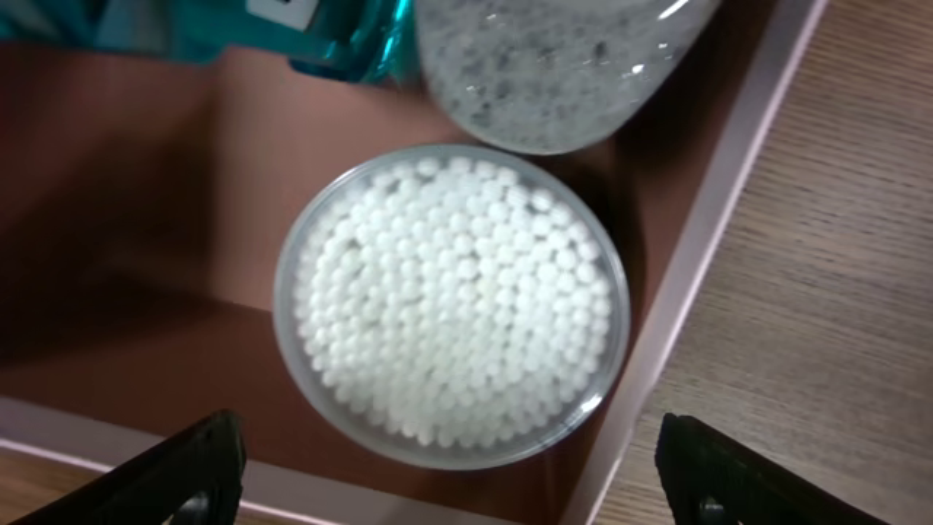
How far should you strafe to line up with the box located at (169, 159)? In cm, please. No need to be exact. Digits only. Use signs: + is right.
-12

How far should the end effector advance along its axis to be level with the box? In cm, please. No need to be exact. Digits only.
11

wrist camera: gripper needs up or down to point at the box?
up

